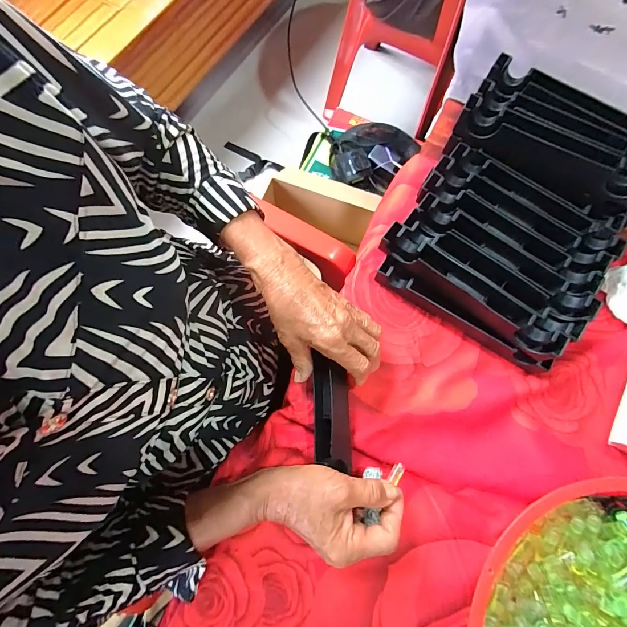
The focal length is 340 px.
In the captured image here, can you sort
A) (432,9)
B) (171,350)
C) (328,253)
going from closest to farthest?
(171,350), (328,253), (432,9)

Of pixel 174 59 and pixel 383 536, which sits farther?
pixel 174 59

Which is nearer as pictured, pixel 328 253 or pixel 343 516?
pixel 343 516

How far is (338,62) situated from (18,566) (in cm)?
124.0

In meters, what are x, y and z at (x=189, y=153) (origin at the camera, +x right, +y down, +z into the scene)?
(-0.109, -0.141, 0.300)

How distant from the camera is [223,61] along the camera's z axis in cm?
109.8

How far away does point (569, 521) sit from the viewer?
290mm

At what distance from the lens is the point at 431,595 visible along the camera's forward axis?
30.6 cm

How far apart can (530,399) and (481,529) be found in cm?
13.6

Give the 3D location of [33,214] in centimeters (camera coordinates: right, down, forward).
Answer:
(-13.4, -4.8, 16.3)

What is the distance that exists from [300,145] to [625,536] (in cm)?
112.0

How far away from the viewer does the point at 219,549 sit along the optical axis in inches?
13.02

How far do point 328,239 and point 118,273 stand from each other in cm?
27.9

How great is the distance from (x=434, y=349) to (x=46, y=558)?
1.139 feet

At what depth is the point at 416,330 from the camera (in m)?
0.368

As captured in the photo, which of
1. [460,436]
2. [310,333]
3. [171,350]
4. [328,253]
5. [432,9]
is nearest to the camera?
[171,350]

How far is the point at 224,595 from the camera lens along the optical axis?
12.73 inches

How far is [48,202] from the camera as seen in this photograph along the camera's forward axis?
169mm

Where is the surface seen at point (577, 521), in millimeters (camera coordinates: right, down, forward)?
(223, 176, 288)

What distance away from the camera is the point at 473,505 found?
33.3 centimetres

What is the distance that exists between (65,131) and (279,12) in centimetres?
137.1

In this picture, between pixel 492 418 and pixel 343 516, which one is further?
pixel 492 418

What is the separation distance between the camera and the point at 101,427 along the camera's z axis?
0.211 meters
